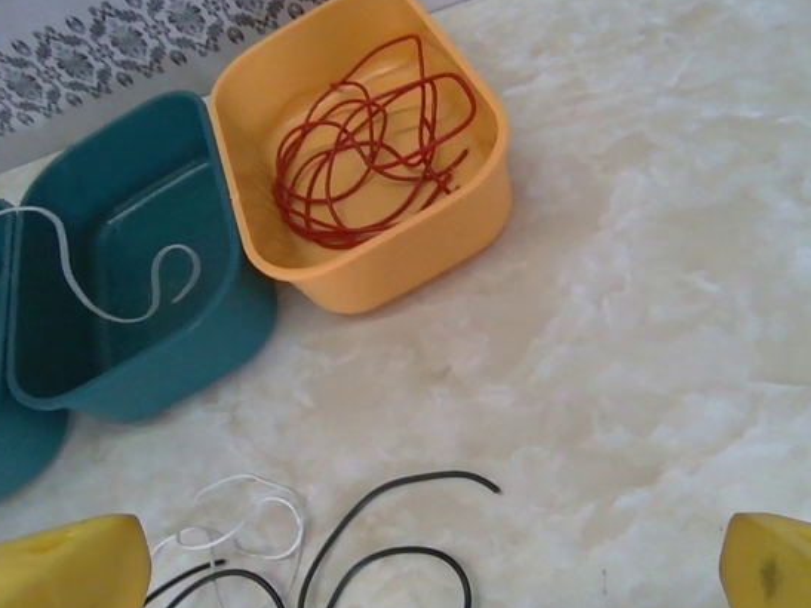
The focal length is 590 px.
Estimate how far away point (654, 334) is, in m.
0.295
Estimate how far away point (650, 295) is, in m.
0.307
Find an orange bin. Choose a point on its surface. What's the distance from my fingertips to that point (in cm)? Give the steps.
Where the fingertips would meet: at (435, 544), depth ~ 9.3 cm
Orange bin: at (269, 88), depth ~ 45.3 cm
Forward = object depth - fingertip depth = 45.3 - 9.3 = 36.0 cm
Right of the fingertips ~ -12.8 cm
Down from the fingertips ~ -21.9 cm
Straight-line distance = sqrt(forward**2 + right**2 + down**2) = sqrt(36.0**2 + (-12.8)**2 + (-21.9)**2) = 44.0 cm
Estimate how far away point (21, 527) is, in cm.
37.1
